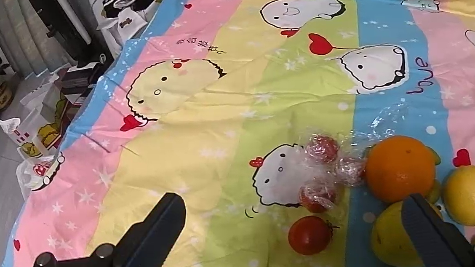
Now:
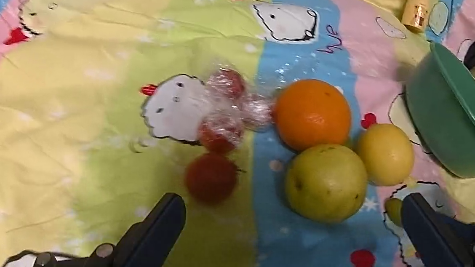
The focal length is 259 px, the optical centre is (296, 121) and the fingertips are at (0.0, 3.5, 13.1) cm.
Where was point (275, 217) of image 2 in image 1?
[361, 264]
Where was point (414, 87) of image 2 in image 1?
out of view
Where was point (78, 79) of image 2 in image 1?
[195, 159]
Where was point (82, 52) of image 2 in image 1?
[193, 136]
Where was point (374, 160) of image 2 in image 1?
[458, 203]
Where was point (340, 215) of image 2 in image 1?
[416, 261]
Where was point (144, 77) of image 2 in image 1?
[251, 151]
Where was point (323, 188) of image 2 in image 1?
[399, 239]
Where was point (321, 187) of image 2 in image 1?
[398, 239]
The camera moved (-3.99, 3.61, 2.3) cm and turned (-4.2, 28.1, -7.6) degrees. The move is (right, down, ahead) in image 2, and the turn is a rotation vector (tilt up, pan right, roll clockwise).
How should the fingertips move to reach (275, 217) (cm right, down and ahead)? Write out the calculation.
In image 1: (361, 264)
Lens distortion: too large to triangulate
Depth ≈ 16.9 cm
Right of the camera ≈ -1.5 cm
Down from the camera ≈ 6.6 cm
Offset = (right, down, depth) − fingertips = (-1.5, 6.6, 16.9) − (0.0, 3.5, 13.1) = (-1.5, 3.1, 3.8) cm
Between the fingers? no
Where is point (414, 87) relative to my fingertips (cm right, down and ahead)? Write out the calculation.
In image 1: out of view, so can't triangulate
Depth ≈ 30.9 cm
Right of the camera ≈ 15.2 cm
Down from the camera ≈ -4.4 cm
Offset = (right, down, depth) − fingertips = (15.2, -4.4, 30.9) − (0.0, 3.5, 13.1) = (15.2, -7.9, 17.8) cm
Between the fingers? no
